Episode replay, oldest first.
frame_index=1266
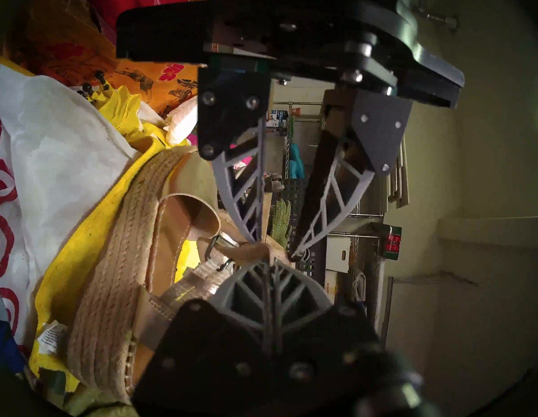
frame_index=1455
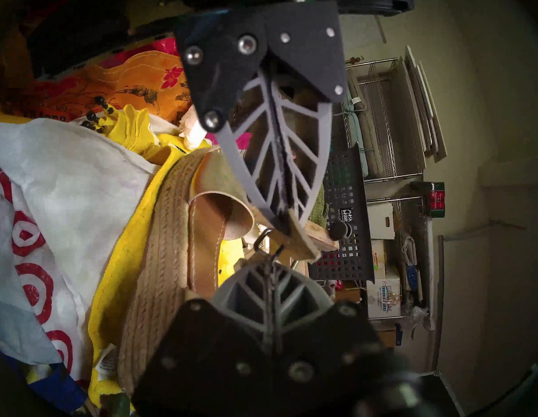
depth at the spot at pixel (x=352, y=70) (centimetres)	223.5
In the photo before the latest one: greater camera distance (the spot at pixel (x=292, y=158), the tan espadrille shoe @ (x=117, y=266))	spot at pixel (x=292, y=158)
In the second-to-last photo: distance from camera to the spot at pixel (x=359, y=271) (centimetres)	217.7
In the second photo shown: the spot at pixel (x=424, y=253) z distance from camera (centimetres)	197.9
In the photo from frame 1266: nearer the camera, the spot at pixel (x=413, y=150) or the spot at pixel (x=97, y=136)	spot at pixel (x=97, y=136)
